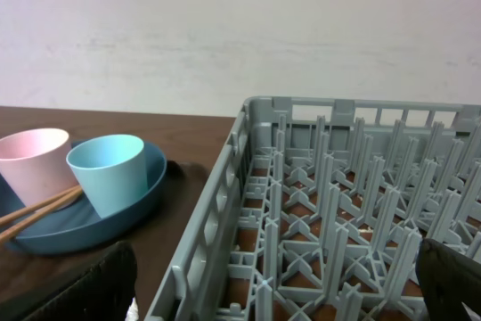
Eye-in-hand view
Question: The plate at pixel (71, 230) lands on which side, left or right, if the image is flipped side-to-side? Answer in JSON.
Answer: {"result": "right"}

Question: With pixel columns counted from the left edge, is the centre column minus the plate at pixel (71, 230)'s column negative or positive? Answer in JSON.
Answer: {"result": "positive"}

